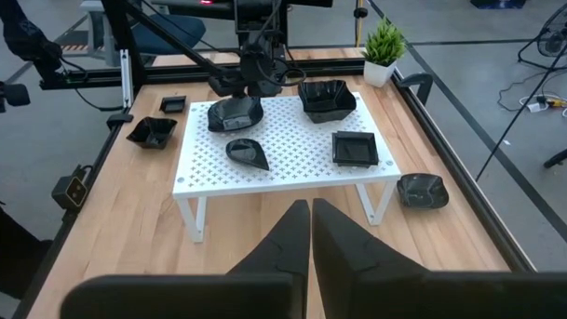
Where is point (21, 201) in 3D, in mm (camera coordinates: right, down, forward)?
(-1340, 215, 1524)

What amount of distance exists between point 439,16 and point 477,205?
12.494 ft

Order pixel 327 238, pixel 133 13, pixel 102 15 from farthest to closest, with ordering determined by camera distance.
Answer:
pixel 102 15
pixel 133 13
pixel 327 238

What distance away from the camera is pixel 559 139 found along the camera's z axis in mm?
1957

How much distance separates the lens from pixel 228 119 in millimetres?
470

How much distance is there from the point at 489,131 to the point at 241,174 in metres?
2.16

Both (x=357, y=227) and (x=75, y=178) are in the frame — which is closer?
(x=357, y=227)

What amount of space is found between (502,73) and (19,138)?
12.083 feet

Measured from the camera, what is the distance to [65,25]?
299.8cm

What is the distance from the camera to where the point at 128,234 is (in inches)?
20.04

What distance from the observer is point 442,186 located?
547mm

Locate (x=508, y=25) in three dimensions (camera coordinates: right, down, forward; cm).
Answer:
(250.5, -149.0, 331.4)

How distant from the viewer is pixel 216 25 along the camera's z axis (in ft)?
9.70

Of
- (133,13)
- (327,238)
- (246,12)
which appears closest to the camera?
(327,238)

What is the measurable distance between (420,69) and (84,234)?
2.78m

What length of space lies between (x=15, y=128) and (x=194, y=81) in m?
1.86

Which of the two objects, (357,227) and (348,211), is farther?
(348,211)

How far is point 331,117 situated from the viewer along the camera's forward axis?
49.2 cm

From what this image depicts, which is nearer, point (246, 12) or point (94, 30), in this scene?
point (246, 12)

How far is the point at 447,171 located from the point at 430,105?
184.0 centimetres

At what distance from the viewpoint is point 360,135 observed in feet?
1.49

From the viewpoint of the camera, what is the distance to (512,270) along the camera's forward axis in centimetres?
45.9

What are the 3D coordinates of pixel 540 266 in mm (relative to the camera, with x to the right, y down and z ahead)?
(1152, 480, 1337)
